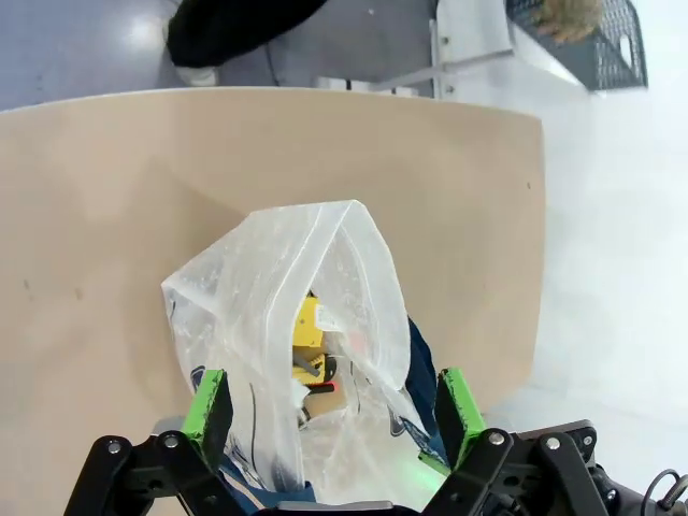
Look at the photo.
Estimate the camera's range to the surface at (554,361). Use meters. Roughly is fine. 1.41 m
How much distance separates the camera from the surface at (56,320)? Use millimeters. 311 mm
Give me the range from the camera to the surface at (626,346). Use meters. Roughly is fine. 1.12 m
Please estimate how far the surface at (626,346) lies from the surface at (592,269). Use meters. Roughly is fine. 0.32 m
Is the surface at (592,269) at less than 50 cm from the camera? No
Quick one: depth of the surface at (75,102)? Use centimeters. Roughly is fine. 29 cm
